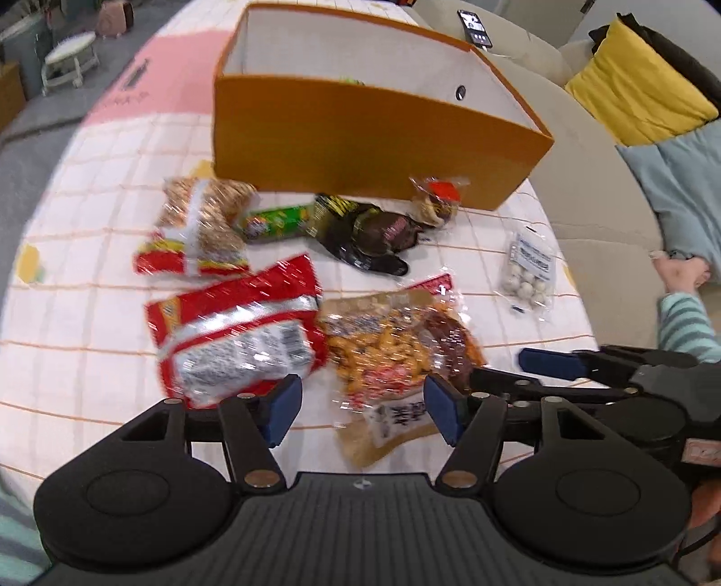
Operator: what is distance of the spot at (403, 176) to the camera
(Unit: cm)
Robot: 27.9 centimeters
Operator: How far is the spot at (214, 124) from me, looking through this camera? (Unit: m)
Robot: 0.194 meters
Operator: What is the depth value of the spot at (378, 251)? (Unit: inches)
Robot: 9.9 inches
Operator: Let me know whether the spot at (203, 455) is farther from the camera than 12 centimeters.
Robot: Yes
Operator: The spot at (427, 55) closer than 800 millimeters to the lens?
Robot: Yes
